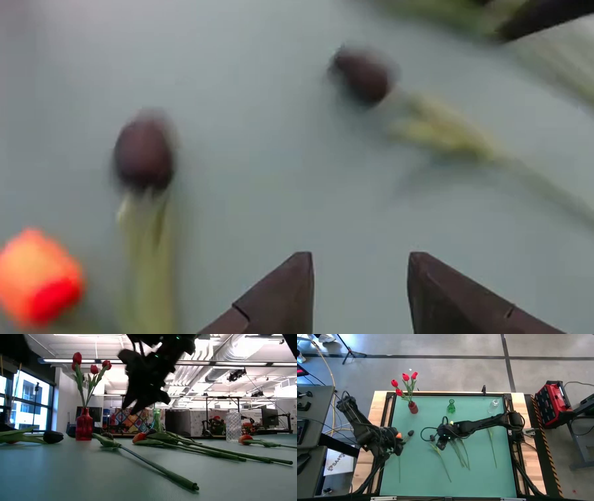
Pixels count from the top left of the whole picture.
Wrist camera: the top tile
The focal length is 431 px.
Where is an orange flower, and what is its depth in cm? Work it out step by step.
Pixel: (32, 276)
Opposite edges: (8, 243), (60, 315)
Size in the image = sqrt((60 - 8)^2 + (315 - 243)^2) = 89 px
Physical size ≈ 4.6 cm
Depth = focal length * physical size / size in the image = 431 * 4.6 / 89 = 22.3 cm
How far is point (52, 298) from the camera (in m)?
0.207
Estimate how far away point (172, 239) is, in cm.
25.7
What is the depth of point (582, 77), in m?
0.391
